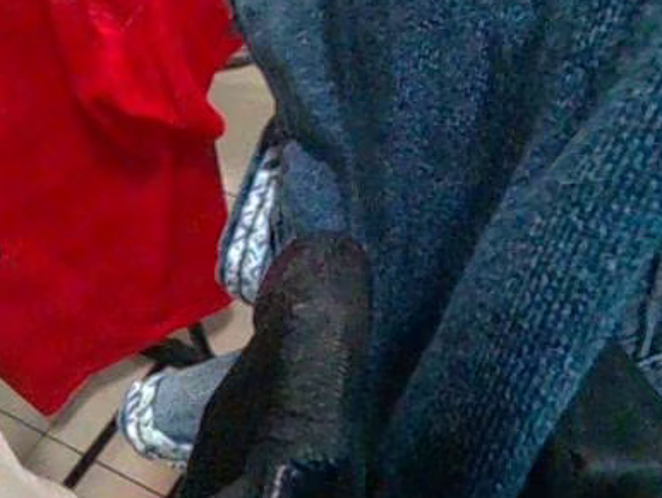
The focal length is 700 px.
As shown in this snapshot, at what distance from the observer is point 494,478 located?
0.205 ft

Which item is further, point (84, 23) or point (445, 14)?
point (84, 23)

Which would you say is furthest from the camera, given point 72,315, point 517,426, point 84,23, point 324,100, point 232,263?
point 72,315

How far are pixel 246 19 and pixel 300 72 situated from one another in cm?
1.7

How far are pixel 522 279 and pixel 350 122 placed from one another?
0.172 ft

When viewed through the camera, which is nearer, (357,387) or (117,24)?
(357,387)

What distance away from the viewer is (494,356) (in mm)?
62

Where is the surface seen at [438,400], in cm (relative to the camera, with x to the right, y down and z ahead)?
(1.0, 1.4, 6.6)

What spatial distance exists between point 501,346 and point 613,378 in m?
0.01

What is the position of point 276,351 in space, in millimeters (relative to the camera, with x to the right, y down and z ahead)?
(-5, 9, 66)

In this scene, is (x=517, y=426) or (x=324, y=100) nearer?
(x=517, y=426)

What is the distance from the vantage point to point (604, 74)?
0.208ft

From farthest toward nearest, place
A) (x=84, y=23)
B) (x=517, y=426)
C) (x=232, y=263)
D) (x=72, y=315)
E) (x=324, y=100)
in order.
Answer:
(x=72, y=315), (x=84, y=23), (x=232, y=263), (x=324, y=100), (x=517, y=426)

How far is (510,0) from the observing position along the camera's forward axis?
0.08 m

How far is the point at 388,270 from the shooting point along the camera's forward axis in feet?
0.33

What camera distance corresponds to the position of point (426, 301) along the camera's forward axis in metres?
0.10

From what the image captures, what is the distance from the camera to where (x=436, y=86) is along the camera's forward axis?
0.305 ft

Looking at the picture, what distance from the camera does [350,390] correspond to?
0.06 metres

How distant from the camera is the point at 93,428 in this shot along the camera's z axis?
96.3 cm

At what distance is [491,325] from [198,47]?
600 mm

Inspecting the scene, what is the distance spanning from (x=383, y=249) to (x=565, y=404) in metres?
0.05

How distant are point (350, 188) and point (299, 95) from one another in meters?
0.02

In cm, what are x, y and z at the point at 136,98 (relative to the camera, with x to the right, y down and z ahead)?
(-17.3, -13.4, 62.1)
